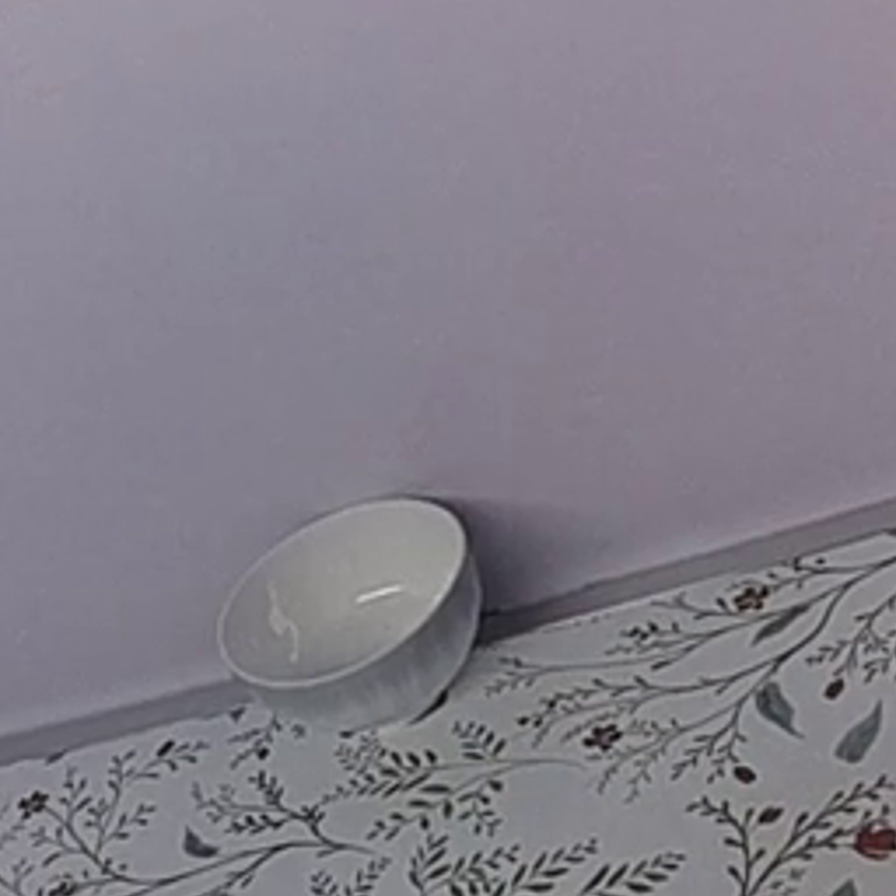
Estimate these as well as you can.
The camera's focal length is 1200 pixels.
1. What's the bowl at pixel x=351, y=600's width? Round it.
approximately 0.12 metres
2. Camera distance of the bowl at pixel x=351, y=600? Round it.
approximately 0.54 metres
